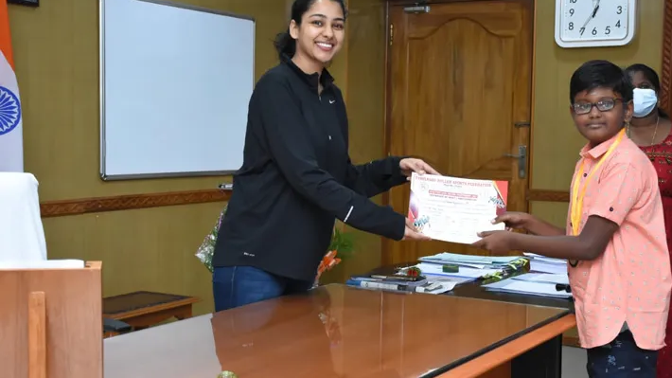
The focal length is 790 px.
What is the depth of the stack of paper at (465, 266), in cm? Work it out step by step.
Opposite edges: (417, 264), (525, 269)
True size: about 39.3 cm
Size in pixels = sqrt((525 - 417)^2 + (269 - 264)^2) = 108 px
Distance from the camera = focal length * true size / size in pixels = 790 * 39.3 / 108 = 287.5 cm
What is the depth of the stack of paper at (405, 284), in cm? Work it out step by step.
Opposite edges: (346, 281), (454, 288)
True size: about 33.8 cm
Size in pixels = sqrt((454 - 346)^2 + (288 - 281)^2) = 108 px
Distance from the camera = focal length * true size / size in pixels = 790 * 33.8 / 108 = 247.2 cm
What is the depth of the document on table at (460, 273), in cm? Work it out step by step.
Opposite edges: (416, 265), (497, 272)
True size: about 28.4 cm
Size in pixels = sqrt((497 - 416)^2 + (272 - 265)^2) = 81 px
Distance from the camera = focal length * true size / size in pixels = 790 * 28.4 / 81 = 277.0 cm
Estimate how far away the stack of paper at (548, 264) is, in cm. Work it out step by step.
Opposite edges: (524, 253), (566, 273)
True size: about 17.3 cm
Size in pixels = sqrt((566 - 524)^2 + (273 - 253)^2) = 47 px
Distance from the camera = focal length * true size / size in pixels = 790 * 17.3 / 47 = 290.8 cm
